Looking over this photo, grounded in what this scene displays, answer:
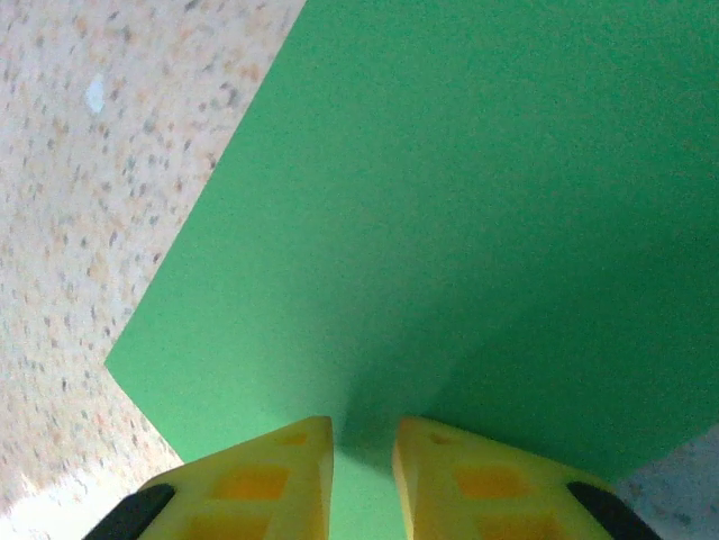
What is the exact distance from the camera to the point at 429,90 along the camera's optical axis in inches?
2.92

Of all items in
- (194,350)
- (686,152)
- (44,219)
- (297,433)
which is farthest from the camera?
(44,219)

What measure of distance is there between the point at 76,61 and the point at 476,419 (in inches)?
5.18

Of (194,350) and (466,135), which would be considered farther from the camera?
(194,350)

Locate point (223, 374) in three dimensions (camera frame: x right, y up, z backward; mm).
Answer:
(-34, -24, -108)

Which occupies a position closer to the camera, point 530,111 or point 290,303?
point 530,111

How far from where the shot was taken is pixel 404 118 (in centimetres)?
7.7

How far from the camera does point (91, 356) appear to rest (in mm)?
137

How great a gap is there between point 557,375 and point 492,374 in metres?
0.011

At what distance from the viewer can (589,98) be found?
0.211ft

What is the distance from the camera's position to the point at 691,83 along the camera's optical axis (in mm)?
59

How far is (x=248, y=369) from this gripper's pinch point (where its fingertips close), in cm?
3.3

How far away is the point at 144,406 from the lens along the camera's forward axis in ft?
0.393

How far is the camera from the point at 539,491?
0.061 metres

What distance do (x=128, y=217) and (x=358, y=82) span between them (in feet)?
0.246

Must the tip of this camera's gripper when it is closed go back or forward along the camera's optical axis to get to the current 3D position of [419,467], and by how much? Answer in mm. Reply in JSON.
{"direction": "back", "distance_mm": 24}

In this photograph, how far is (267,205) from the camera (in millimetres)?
94

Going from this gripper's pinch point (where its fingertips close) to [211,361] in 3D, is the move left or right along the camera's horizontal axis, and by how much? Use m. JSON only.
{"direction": "left", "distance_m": 0.038}

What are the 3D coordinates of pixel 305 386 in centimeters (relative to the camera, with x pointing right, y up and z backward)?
(-1.3, -2.5, -9.8)

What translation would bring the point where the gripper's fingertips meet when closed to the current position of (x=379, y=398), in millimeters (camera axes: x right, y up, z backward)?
(2, 9, 3)

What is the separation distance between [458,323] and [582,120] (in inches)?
1.50

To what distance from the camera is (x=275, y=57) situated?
8.6 cm

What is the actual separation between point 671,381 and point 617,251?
0.072 ft

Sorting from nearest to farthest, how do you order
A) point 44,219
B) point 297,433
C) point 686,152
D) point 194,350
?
point 686,152
point 297,433
point 194,350
point 44,219

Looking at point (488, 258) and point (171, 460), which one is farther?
point (171, 460)

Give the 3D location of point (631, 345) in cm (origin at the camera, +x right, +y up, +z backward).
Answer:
(4.2, -1.1, -6.8)
